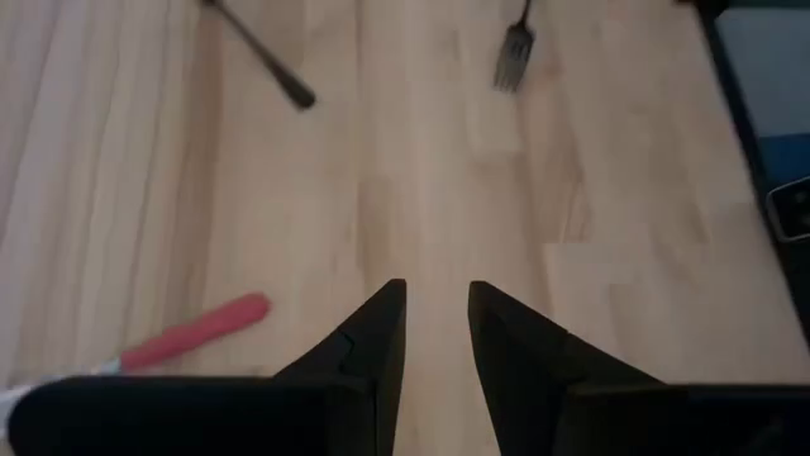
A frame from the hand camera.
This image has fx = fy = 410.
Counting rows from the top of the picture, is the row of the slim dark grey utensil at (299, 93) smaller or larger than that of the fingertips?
The row number is smaller for the slim dark grey utensil at (299, 93).
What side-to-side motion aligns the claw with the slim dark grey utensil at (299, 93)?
4.0 in to the left, approximately.
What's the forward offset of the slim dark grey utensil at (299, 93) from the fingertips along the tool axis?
Around 10.4 in to go.
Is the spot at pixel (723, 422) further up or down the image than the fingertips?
The spot at pixel (723, 422) is further down in the image.
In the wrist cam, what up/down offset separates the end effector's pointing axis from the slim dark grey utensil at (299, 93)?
1.9 in up.
